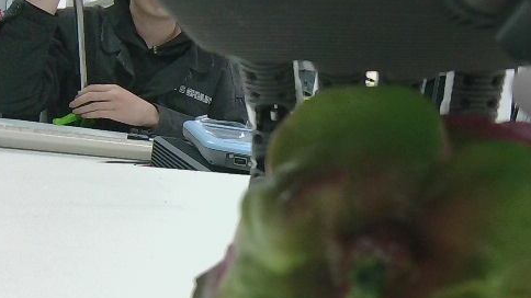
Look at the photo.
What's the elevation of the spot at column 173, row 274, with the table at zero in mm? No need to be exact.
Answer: 0
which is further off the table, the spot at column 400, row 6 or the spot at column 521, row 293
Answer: spot at column 400, row 6
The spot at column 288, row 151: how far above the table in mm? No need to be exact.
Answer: 101
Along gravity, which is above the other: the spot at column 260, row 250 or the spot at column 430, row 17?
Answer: spot at column 430, row 17
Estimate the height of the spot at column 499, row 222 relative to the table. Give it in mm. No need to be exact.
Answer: 99
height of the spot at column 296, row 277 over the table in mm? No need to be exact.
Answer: 83
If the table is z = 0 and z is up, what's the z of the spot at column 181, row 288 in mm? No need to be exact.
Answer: 0
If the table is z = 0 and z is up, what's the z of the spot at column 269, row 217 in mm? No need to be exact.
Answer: 91
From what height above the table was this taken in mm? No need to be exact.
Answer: 114
